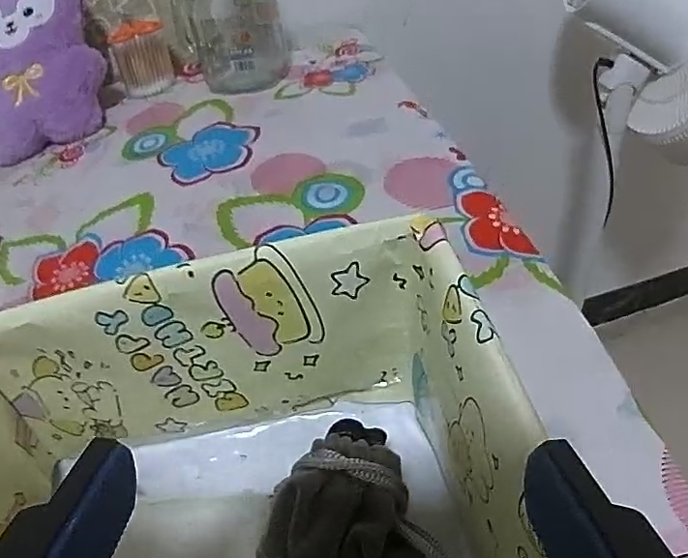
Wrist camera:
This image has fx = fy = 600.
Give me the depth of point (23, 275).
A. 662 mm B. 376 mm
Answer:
B
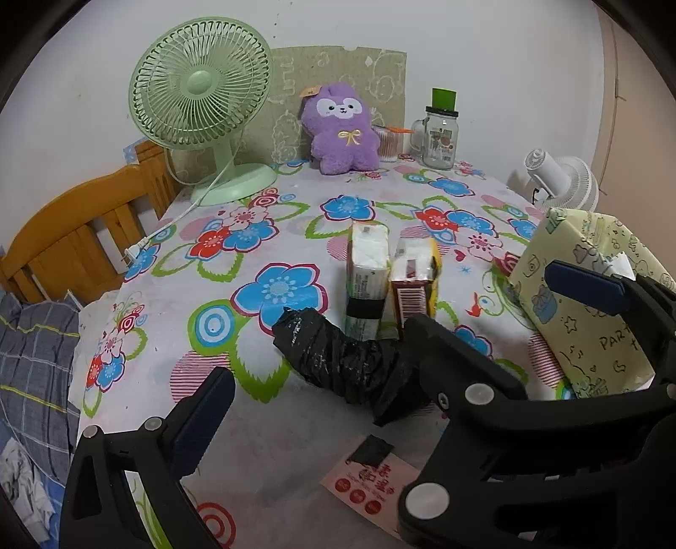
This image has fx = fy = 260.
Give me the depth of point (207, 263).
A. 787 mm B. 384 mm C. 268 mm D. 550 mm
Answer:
C
